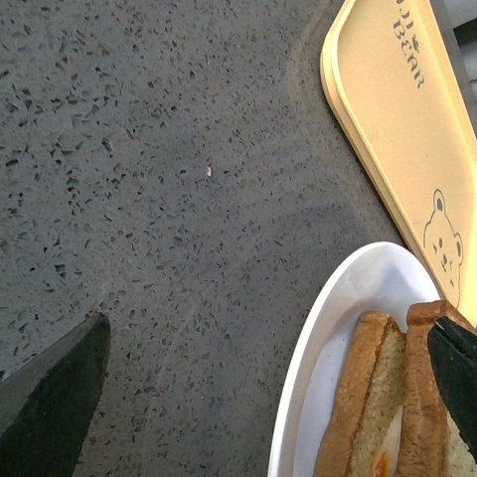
Q1. How far is the plate located at (382, 277) displaced sideways from the gripper fingers?
A1. Right: 68 mm.

Q2. To aim at the sandwich, where should the TCP go, across and up or down?
A2. Right: 66 mm / down: 95 mm.

Q3. Is the gripper going to be short of the sandwich even after moving 50 mm in the direction it points?
A3. No.

